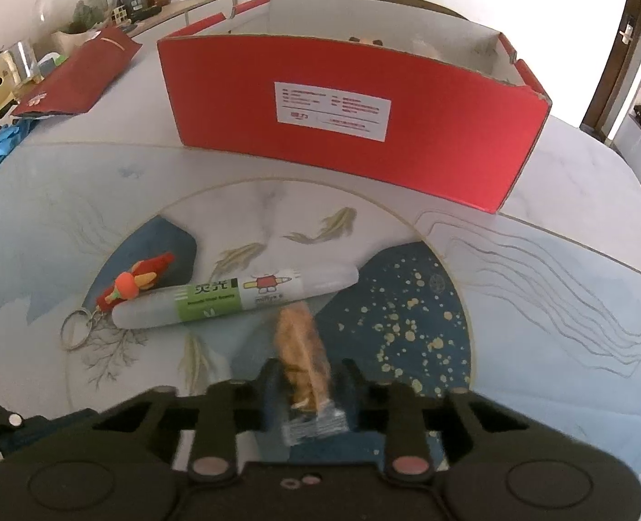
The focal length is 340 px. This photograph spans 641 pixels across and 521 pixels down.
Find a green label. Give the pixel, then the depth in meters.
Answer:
(237, 299), 0.172 meters

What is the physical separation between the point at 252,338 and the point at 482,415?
12.7cm

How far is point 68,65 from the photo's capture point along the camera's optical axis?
370 millimetres

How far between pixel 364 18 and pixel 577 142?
0.32 metres

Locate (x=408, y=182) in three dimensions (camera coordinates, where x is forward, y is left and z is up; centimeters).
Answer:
(24.4, -6.6, 5.9)

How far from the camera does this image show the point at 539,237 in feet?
0.75

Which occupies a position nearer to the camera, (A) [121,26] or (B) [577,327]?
(B) [577,327]

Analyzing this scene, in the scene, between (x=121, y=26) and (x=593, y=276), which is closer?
(x=593, y=276)

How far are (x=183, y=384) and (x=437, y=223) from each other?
0.19 m

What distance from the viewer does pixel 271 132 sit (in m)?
0.24

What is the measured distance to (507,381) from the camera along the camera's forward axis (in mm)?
162

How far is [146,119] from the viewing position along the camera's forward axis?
1.053 feet

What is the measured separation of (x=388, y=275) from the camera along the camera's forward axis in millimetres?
203

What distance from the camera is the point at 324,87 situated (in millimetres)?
200

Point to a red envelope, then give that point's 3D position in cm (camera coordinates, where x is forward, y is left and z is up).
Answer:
(77,80), at (36.2, 36.4, 28.6)

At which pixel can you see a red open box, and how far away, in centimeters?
(346, 123), 21.9 centimeters

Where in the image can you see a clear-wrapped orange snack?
(302, 347)

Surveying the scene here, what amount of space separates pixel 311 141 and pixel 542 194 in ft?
0.70

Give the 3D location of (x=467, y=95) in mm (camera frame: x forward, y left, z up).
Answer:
(171, -87, 99)

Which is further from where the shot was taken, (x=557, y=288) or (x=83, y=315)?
(x=557, y=288)

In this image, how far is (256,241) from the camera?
21.6 centimetres
